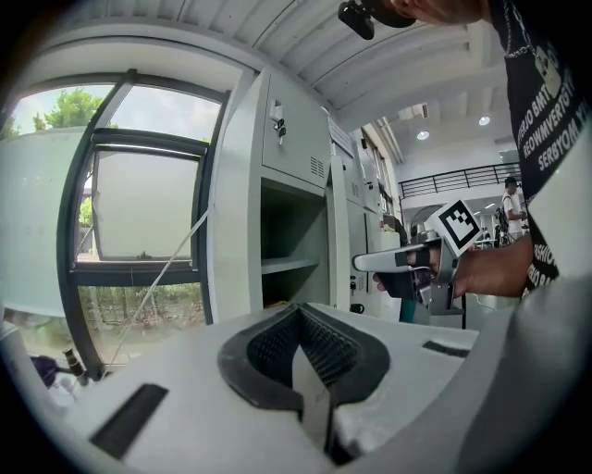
| range to the surface at 371,124 (inches) | 140.3 |
| range to the surface at 322,177 (inches) | 18.2 |
| range to the surface at 226,174 (inches) | 17.5 |
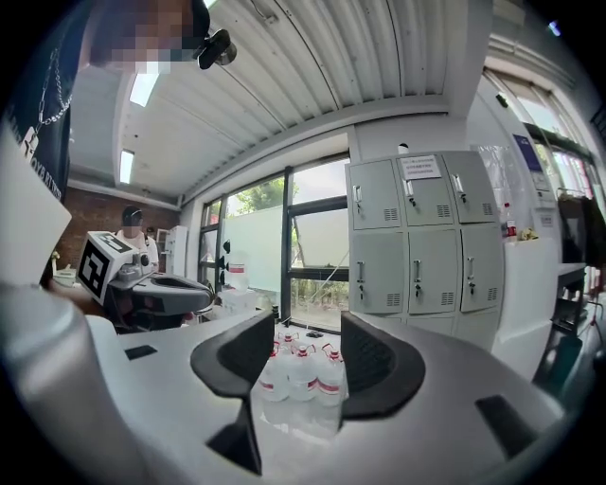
| range to the surface at 270,265 (inches) | 81.1 |
| range to the surface at 288,368 (inches) | 34.0 |
| range to the surface at 260,151 (inches) | 70.8 |
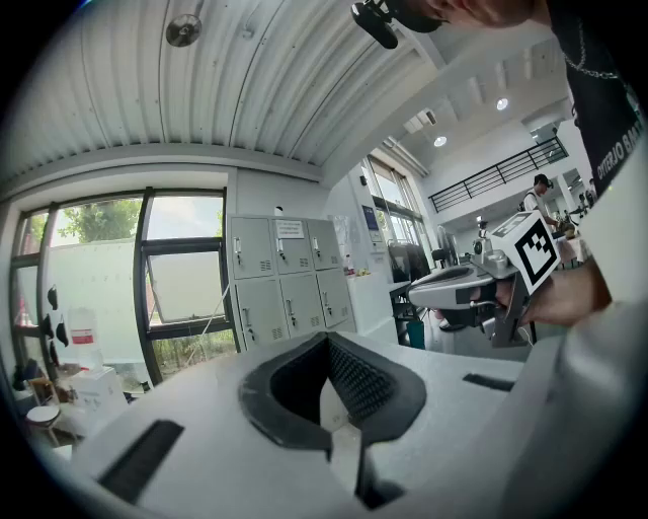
| range to the surface at 189,262 (inches) | 51.5 |
| range to the surface at 385,257 (inches) | 100.7 |
| range to the surface at 271,218 (inches) | 43.4 |
